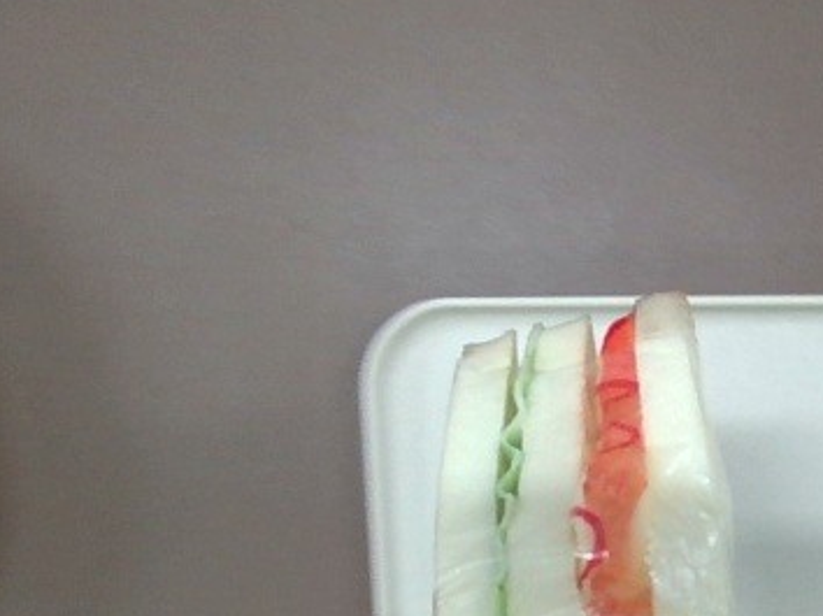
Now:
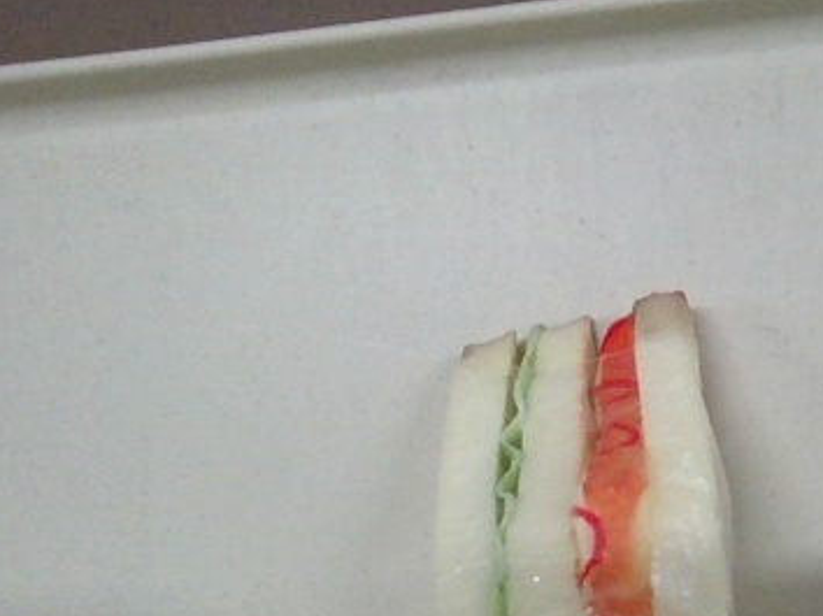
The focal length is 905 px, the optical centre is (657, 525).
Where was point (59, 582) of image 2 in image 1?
hidden
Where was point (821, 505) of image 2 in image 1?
out of view
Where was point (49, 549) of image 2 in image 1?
hidden
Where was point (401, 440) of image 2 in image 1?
[746, 519]
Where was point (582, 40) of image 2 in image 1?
out of view
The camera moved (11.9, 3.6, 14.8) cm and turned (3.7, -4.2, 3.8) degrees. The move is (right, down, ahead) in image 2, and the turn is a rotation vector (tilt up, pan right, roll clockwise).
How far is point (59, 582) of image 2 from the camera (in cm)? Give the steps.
Match in image 1: hidden, so can't triangulate
Depth by eye ≈ 21.1 cm
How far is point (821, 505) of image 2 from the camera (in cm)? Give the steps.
Match in image 1: out of view, so can't triangulate
Depth by eye ≈ 19.8 cm
